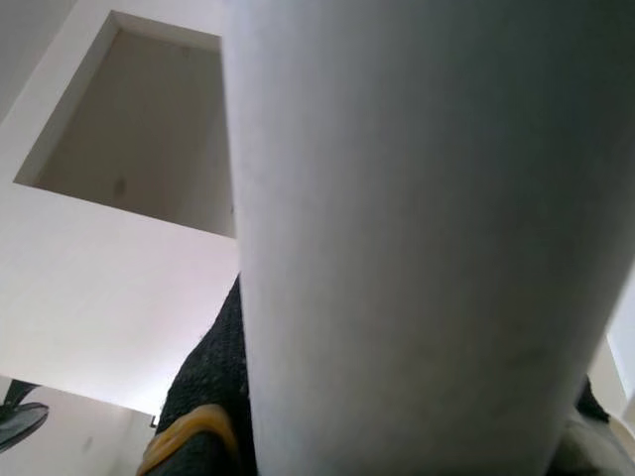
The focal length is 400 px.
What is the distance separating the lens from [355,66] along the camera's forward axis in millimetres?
44

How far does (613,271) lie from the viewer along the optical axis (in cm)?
5.8

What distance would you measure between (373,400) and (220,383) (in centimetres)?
2.4

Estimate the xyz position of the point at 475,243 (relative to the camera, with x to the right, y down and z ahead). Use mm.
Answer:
(18, 1, 48)

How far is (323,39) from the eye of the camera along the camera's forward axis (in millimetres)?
43

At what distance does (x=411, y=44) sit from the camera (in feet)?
0.137

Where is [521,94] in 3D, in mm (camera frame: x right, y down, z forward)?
(21, -15, 43)

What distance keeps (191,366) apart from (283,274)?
0.025 metres

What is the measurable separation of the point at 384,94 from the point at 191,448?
0.179 ft

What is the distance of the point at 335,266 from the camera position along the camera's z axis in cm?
5.0

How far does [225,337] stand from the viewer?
0.221 feet

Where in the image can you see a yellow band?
[205, 418]

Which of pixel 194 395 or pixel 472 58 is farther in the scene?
pixel 194 395

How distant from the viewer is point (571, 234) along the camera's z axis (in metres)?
0.049

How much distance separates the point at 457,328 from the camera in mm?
52

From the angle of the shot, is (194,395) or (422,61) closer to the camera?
(422,61)

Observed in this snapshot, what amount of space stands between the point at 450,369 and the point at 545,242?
2.1 cm
